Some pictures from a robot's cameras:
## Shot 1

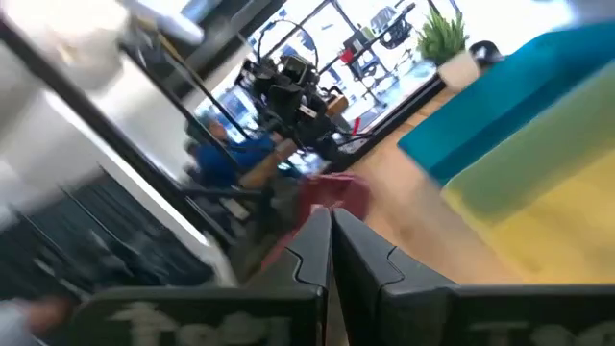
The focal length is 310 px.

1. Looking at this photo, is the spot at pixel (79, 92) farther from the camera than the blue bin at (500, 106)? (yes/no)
Yes.
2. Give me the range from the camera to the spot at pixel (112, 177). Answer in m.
2.810
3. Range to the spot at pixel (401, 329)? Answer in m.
0.052
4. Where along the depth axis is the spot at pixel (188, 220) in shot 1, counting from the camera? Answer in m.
0.766
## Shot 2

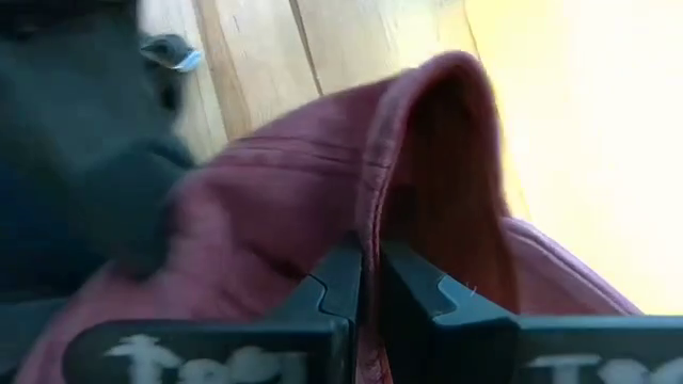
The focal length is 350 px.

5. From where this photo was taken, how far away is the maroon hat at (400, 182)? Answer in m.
0.120
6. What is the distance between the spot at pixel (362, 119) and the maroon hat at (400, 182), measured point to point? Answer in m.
0.025
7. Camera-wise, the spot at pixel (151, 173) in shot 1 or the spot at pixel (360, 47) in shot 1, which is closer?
spot at pixel (151, 173) in shot 1
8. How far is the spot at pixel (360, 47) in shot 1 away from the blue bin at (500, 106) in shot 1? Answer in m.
2.843
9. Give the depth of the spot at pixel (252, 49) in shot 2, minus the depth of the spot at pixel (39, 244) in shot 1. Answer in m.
-2.040
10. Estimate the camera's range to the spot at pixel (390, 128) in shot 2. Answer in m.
0.105
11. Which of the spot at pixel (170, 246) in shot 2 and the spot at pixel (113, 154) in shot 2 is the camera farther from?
spot at pixel (170, 246) in shot 2
